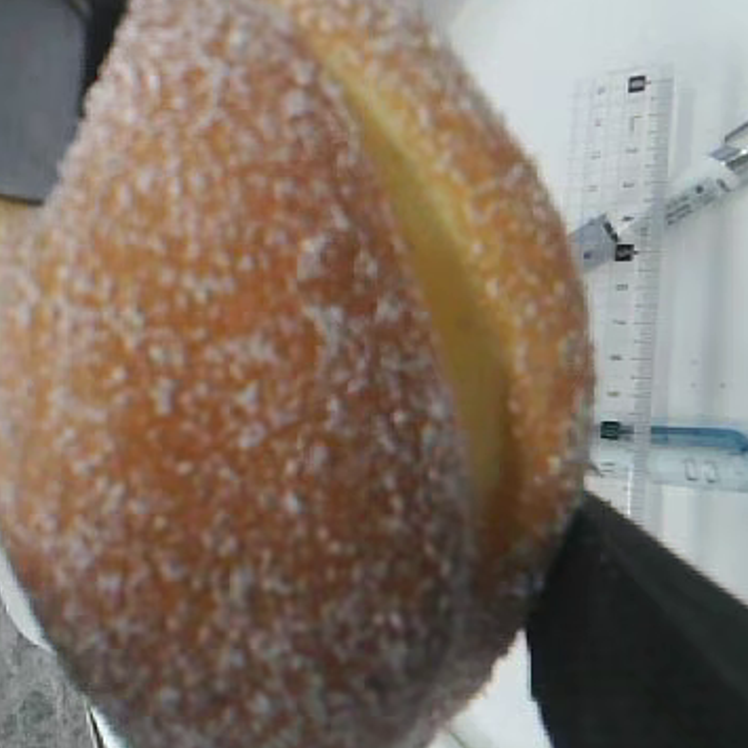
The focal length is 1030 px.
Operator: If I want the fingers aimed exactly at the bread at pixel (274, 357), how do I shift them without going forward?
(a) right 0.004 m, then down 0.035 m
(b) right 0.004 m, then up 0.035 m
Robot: (b) right 0.004 m, then up 0.035 m
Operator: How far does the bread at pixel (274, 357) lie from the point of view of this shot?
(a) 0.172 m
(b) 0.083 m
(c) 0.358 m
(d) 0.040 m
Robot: (b) 0.083 m
